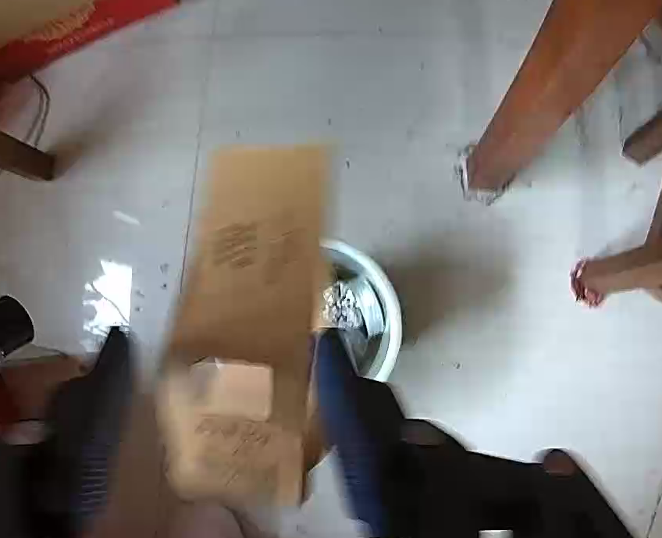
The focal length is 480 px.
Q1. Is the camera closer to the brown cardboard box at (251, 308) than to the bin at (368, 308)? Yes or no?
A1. Yes.

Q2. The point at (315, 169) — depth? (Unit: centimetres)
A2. 16 centimetres.

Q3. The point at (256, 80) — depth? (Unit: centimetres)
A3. 64 centimetres.

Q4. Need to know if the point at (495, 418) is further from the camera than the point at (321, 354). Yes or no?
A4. Yes.

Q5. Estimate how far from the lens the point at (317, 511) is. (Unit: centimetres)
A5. 60 centimetres.

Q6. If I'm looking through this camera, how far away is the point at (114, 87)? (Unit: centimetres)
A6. 65 centimetres.

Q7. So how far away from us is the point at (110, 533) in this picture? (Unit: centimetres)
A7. 60 centimetres.

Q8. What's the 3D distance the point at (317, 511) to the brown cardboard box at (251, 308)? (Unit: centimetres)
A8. 57 centimetres.

